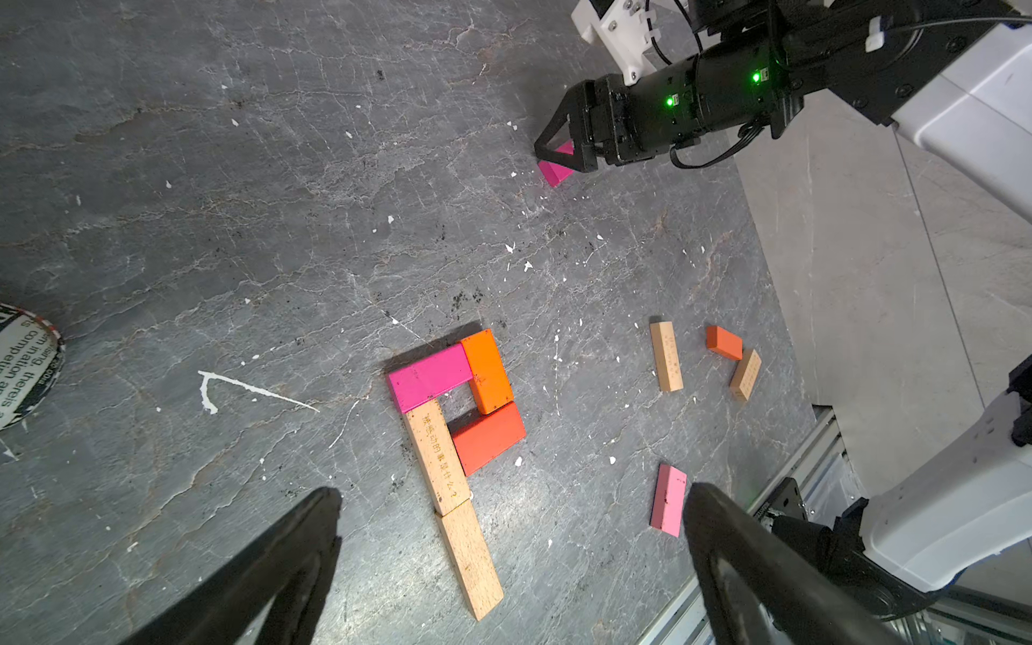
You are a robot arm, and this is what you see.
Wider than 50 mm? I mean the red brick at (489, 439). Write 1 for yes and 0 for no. 0
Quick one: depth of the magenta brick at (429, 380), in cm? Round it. about 27 cm
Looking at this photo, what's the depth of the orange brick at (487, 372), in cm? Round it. about 30 cm
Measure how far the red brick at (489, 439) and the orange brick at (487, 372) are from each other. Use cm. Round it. about 5 cm
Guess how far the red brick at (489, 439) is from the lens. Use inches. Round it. about 11 in
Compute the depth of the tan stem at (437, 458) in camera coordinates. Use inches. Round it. about 10 in
